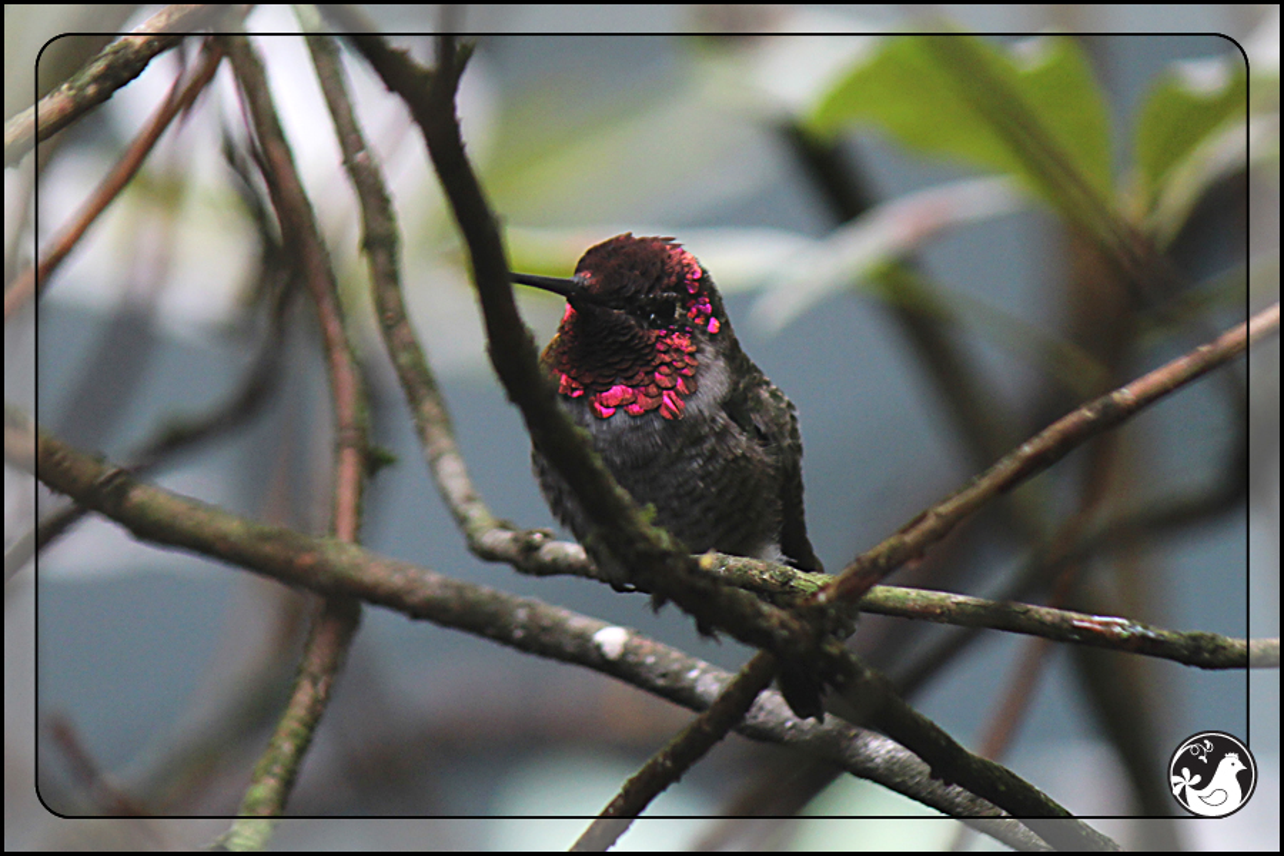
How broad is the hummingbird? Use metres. ~0.040 metres
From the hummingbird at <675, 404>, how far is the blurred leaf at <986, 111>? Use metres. ~0.074 metres
